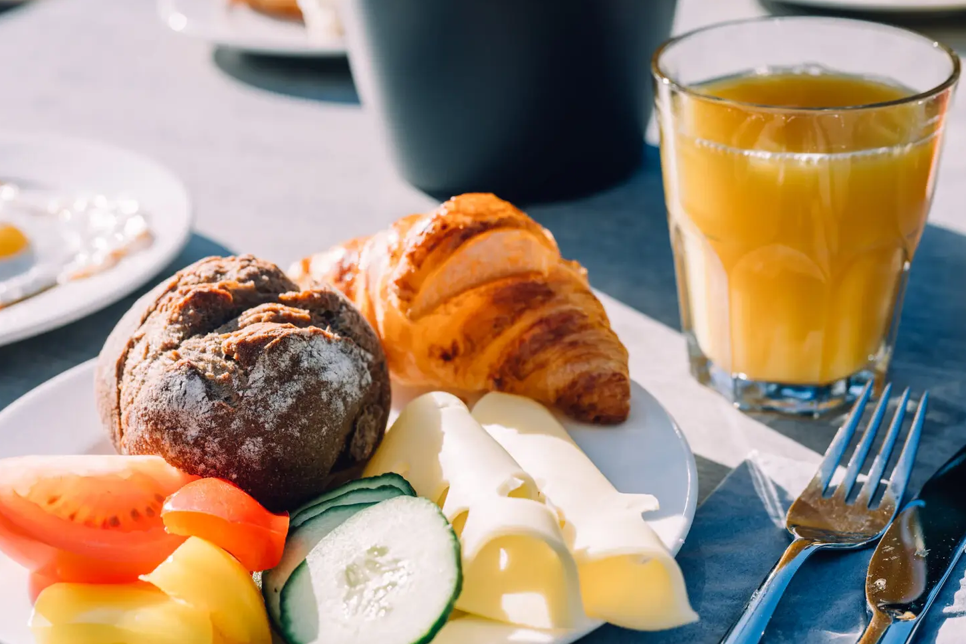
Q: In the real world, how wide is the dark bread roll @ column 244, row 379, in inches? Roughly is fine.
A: around 3 inches
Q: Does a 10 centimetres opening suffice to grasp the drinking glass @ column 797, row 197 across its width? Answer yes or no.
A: yes
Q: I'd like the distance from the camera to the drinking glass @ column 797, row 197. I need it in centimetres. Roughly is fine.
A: around 55 centimetres
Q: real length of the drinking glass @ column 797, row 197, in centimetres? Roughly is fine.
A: around 12 centimetres
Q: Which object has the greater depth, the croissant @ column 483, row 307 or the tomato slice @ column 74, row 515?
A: the croissant
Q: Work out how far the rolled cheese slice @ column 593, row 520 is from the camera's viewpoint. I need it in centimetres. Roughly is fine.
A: around 47 centimetres
